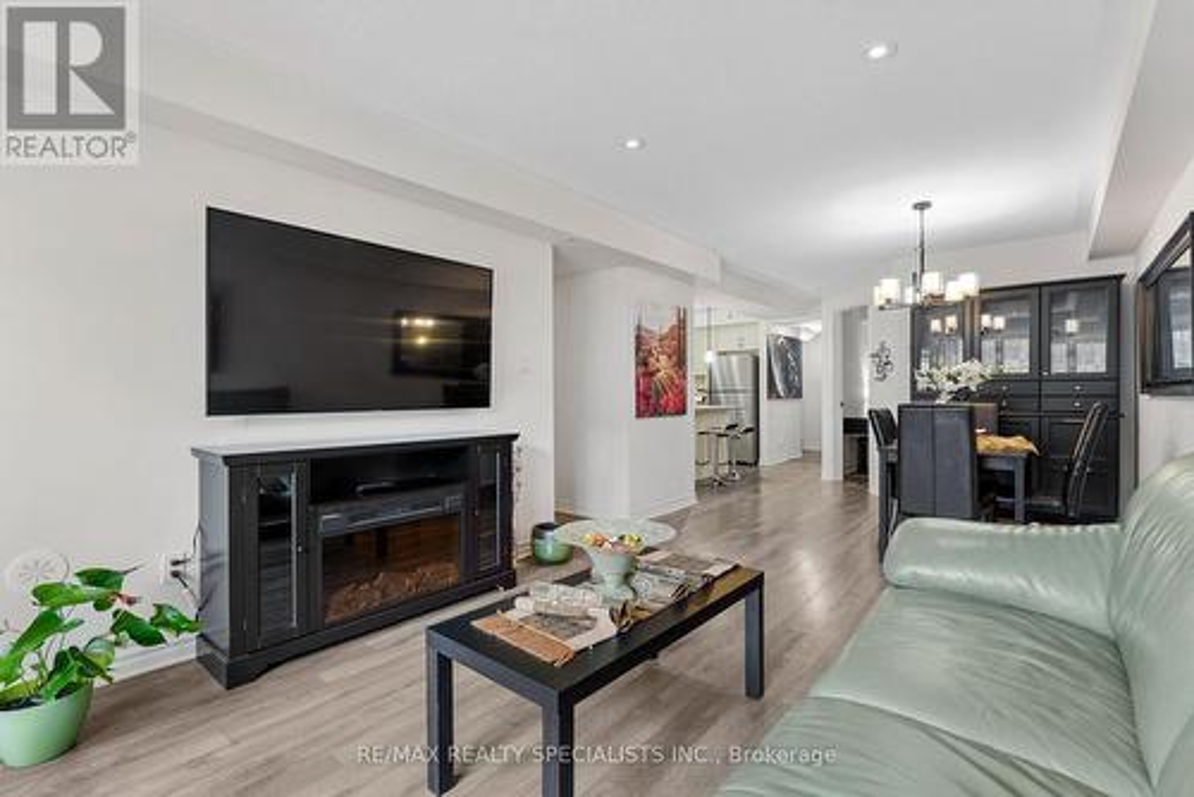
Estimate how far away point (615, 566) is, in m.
1.885
